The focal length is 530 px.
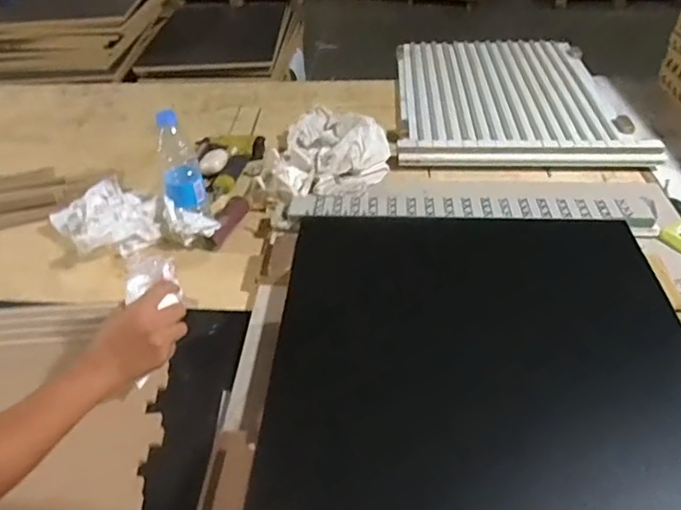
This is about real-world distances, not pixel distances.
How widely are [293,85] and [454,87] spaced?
1.329 feet

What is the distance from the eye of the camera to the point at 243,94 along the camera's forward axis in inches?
52.68

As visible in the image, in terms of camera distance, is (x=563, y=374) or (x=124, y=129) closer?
(x=563, y=374)

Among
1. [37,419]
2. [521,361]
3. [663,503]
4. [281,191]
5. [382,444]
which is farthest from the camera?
[281,191]

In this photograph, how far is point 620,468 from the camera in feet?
2.013

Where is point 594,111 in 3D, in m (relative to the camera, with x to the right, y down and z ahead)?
(0.555, -0.314, 1.148)

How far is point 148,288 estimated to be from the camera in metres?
0.636

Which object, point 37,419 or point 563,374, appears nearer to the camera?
point 37,419

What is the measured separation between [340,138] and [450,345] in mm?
477

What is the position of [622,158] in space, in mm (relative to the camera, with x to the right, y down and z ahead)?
(537, -184, 1001)

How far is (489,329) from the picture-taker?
0.720 m

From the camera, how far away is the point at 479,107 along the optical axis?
1.186 metres

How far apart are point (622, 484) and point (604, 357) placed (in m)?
0.145

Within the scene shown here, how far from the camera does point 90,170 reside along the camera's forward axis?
1.091 m

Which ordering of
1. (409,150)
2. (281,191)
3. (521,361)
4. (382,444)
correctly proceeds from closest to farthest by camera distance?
(521,361)
(382,444)
(281,191)
(409,150)

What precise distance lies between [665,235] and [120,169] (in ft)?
3.364

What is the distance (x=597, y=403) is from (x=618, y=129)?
0.678 meters

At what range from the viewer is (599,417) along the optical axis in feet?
2.063

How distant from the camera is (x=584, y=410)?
643 millimetres

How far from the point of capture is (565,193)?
873 millimetres

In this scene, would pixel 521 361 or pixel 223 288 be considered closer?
pixel 521 361

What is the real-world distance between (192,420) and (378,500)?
292mm

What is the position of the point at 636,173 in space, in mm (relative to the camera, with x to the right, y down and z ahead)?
(565, -155, 1003)
